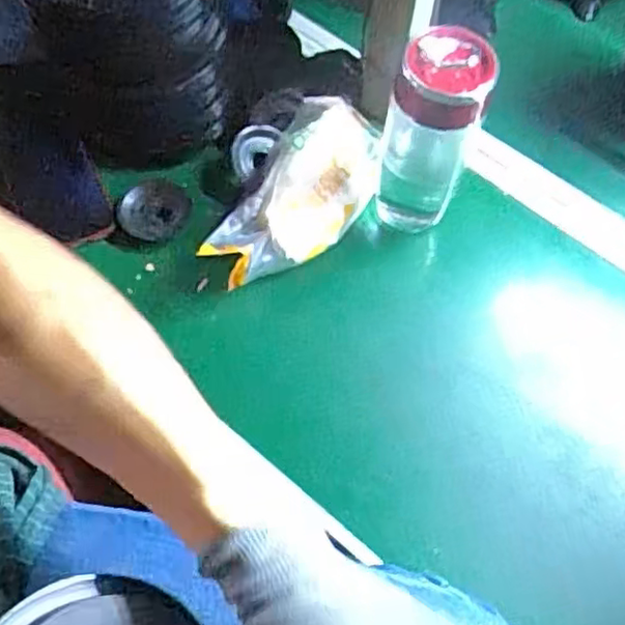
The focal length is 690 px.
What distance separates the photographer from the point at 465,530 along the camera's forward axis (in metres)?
0.536

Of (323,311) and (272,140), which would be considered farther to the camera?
(272,140)

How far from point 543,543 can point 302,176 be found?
0.345 m

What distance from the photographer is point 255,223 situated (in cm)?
54.9

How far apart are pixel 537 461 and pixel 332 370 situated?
17.1 cm

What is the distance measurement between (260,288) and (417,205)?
0.154 meters

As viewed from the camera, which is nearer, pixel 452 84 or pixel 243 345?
pixel 452 84

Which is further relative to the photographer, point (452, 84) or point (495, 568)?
point (495, 568)

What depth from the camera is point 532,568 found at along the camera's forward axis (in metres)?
0.531

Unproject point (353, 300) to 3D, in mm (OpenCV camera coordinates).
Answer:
(34, -10, 569)

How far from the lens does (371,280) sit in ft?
1.907

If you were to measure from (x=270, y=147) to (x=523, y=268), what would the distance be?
26.0cm

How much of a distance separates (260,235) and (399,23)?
0.220 metres

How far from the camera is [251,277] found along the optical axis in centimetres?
56.6

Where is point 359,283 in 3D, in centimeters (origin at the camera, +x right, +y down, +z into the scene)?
(3.9, -2.4, 57.6)

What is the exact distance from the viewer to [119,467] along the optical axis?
1.038 ft

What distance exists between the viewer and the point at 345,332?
55.7cm

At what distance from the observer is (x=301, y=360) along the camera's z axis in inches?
21.85

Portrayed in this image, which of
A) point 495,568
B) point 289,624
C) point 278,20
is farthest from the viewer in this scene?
point 278,20

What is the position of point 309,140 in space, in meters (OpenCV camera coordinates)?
(-0.003, -0.144, 0.576)

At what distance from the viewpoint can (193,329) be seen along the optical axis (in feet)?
1.880

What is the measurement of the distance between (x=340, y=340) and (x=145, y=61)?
0.269 m

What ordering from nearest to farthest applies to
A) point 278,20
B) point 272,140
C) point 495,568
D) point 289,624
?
point 289,624
point 495,568
point 272,140
point 278,20
